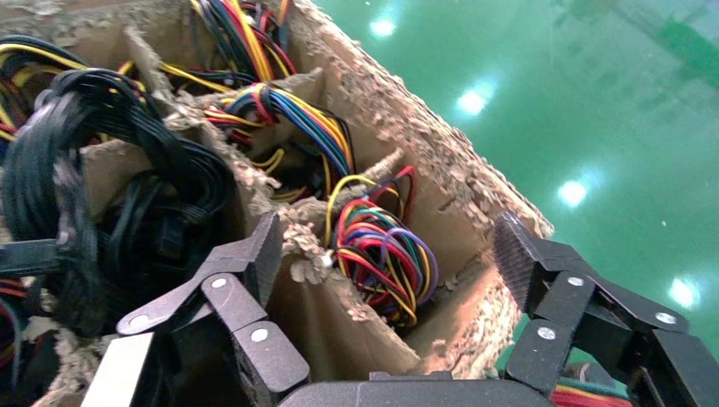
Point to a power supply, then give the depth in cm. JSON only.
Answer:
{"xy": [381, 250], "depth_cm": 18.4}

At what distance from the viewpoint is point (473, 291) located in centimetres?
19.6

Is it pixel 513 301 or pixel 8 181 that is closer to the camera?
pixel 8 181

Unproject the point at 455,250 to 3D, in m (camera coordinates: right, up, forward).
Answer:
(0.058, -0.027, 0.229)

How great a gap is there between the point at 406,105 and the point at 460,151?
0.140 feet

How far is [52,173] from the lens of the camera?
0.118 m

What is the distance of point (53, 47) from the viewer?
17.9cm

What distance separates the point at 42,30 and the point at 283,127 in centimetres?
12.3

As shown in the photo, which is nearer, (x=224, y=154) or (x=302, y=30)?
(x=224, y=154)

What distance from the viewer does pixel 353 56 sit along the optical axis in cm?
23.2

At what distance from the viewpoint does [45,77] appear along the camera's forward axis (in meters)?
0.178

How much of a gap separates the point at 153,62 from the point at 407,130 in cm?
14.7

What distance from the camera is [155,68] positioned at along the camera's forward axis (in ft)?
0.659

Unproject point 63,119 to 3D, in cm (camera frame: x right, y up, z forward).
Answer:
(-10.2, 3.0, 12.5)

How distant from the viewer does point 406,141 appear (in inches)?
8.87

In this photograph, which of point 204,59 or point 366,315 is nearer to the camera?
point 366,315

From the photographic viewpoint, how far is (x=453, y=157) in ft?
0.707

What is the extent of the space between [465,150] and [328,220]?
0.299 ft
